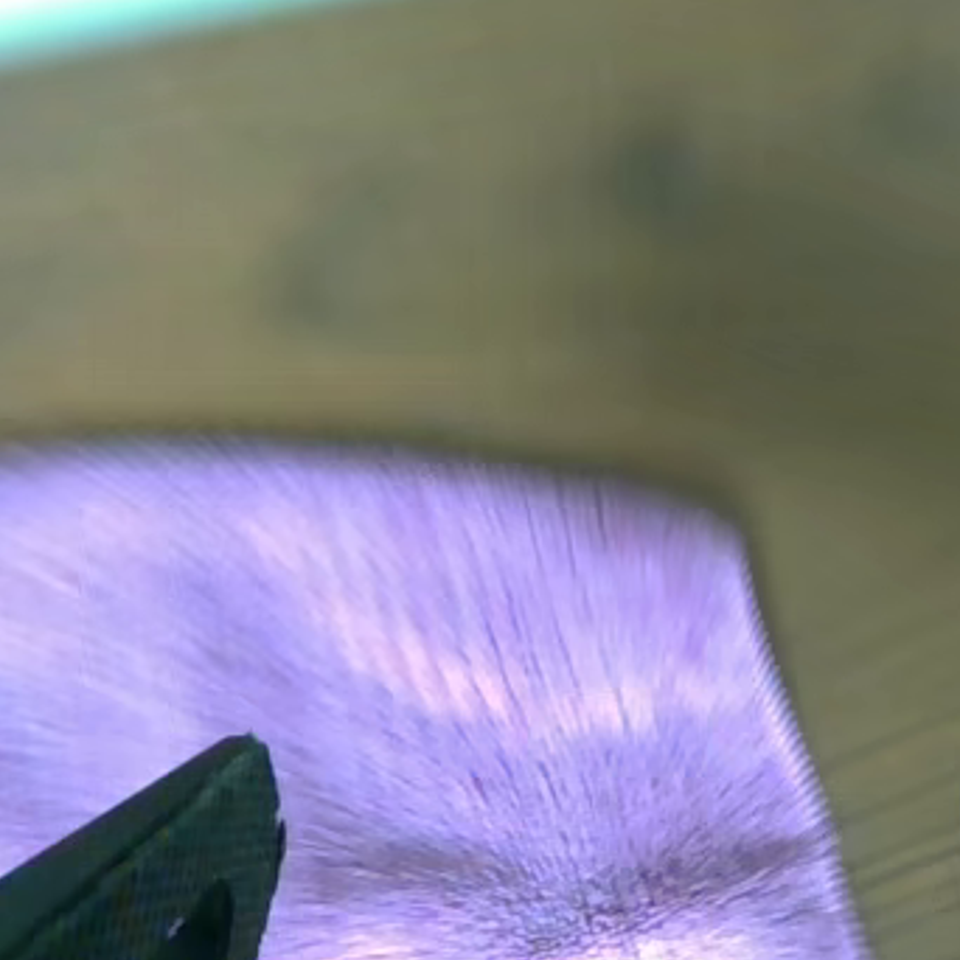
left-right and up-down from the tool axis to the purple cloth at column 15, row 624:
140 mm to the left / 50 mm down
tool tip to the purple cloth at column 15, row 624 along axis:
106 mm
